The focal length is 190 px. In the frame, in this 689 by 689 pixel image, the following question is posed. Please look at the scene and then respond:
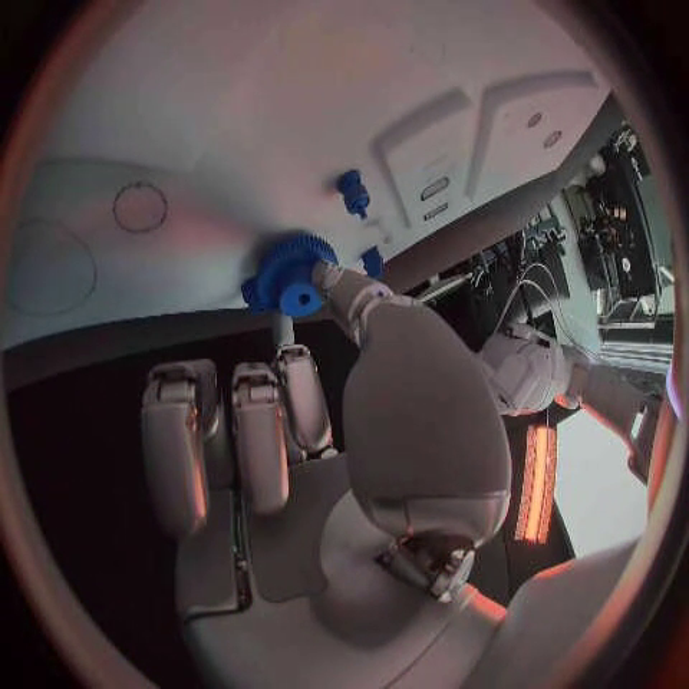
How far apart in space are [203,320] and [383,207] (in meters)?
0.183

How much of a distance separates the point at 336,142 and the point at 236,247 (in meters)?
0.074

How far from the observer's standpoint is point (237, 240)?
0.317ft

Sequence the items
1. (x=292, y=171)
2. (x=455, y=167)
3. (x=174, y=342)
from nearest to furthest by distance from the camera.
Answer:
1. (x=292, y=171)
2. (x=455, y=167)
3. (x=174, y=342)

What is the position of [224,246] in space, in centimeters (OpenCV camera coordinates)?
(-6.6, -4.5, 9.4)

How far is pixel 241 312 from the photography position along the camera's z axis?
197 millimetres

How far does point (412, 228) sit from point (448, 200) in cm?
4.8

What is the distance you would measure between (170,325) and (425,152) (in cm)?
21.7

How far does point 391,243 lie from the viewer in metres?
0.197

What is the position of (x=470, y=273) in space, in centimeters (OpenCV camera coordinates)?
(102.7, -44.9, 127.3)

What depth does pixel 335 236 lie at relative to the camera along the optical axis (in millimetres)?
143

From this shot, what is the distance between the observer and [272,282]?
5.16 inches

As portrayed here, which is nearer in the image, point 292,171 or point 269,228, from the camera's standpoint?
point 292,171

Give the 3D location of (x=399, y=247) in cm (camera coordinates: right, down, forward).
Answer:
(7.3, -9.4, 21.5)

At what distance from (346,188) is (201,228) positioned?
7.6 cm

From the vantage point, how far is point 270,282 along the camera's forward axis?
0.428 ft

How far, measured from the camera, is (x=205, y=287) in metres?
0.119

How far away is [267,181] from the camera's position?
7.2 centimetres

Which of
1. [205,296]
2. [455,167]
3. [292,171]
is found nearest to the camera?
[292,171]

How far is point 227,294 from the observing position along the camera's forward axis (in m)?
0.144

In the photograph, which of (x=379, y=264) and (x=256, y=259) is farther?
(x=379, y=264)

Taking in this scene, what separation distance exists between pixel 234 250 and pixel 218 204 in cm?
3.6

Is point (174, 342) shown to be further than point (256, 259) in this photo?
Yes
